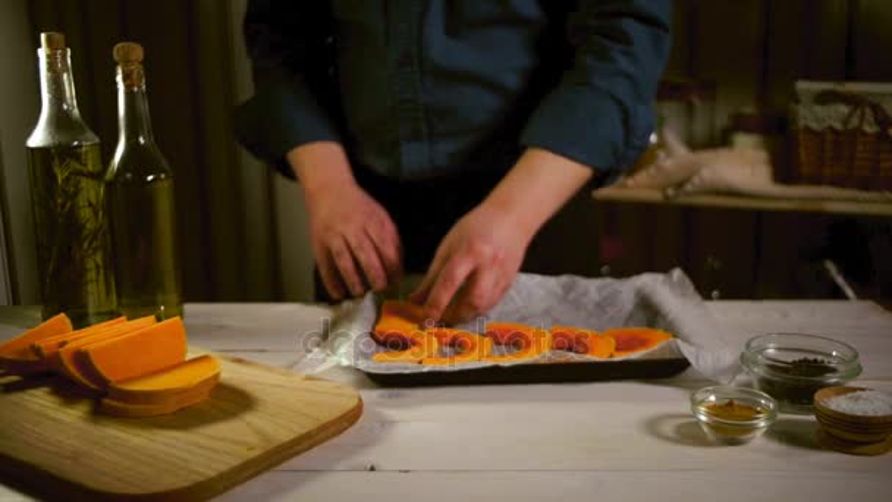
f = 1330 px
Roughly how long would you say the baking tray located at (540, 373) is? Answer in metres.
about 0.32 m
How far does the camera sit from the glass bowl of ground spice located at (798, 367)? Answer in metres.
about 1.26 m
How wide does the tall glass bottle located at (69, 197) measure? Answer in metres.
about 0.08 m
What is the longest dimension of the parchment paper on tray located at (565, 310)? Answer in metres.
about 0.43 m
Is the tall glass bottle located at (69, 197) or the glass bowl of ground spice located at (798, 367) the larger object?
the tall glass bottle
Depth to the sliced pumpkin located at (153, 407), please. Answer in metres.
about 1.21 m
